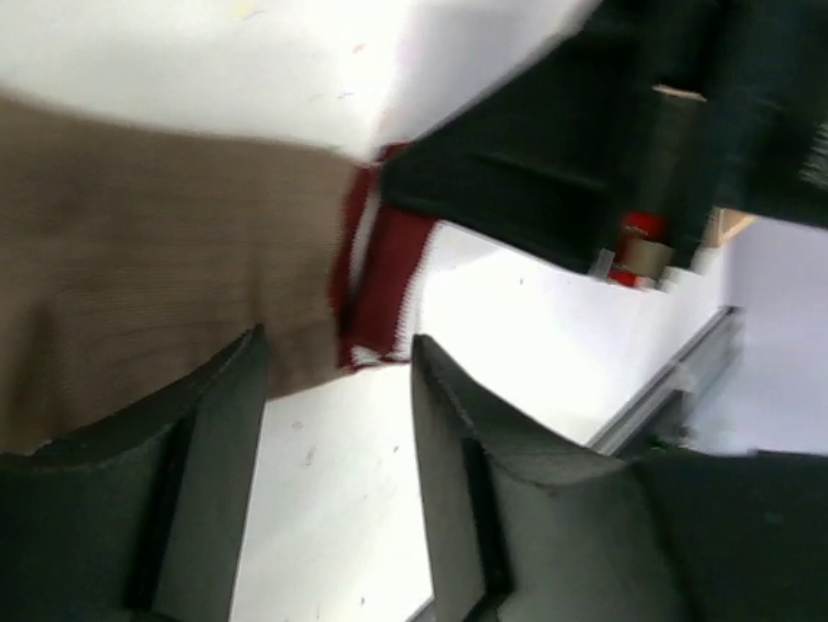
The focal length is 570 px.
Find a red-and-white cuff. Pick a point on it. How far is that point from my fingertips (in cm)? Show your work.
Where the fingertips would meet: pixel (338, 344), depth ≈ 14.9 cm
Red-and-white cuff: pixel (378, 276), depth ≈ 20.0 cm
Ahead = object depth - fingertip depth = 20.0 - 14.9 = 5.1 cm
Right of the fingertips ≈ 1.2 cm
Down from the fingertips ≈ -1.8 cm
Straight-line distance = √(ahead² + right² + down²) = √(5.1² + 1.2² + (-1.8)²) = 5.5 cm
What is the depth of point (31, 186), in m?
0.13
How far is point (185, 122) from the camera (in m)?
0.16
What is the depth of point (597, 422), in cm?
39.2
